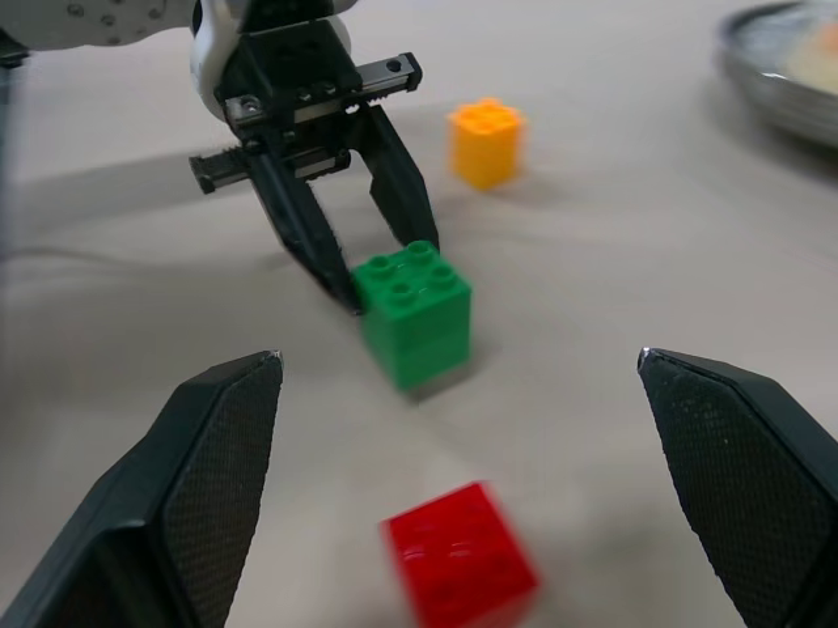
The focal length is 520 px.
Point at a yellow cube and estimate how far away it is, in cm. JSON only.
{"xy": [487, 140], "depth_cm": 27.8}
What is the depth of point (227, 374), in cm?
8.1
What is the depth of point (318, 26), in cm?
20.4
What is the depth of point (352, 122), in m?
0.221
